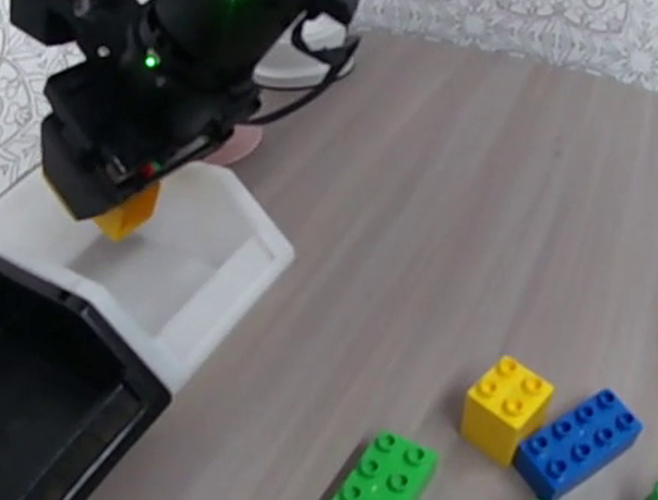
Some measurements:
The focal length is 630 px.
Please tell me the depth of the surface at (334, 397) as seen from the camera.
33.8 cm
The surface at (303, 126) — depth?
55.8 cm
Camera-to-surface at (167, 316) range?
39.2 cm
Can you tell how far the surface at (159, 313) is from the camera?
39.4 cm
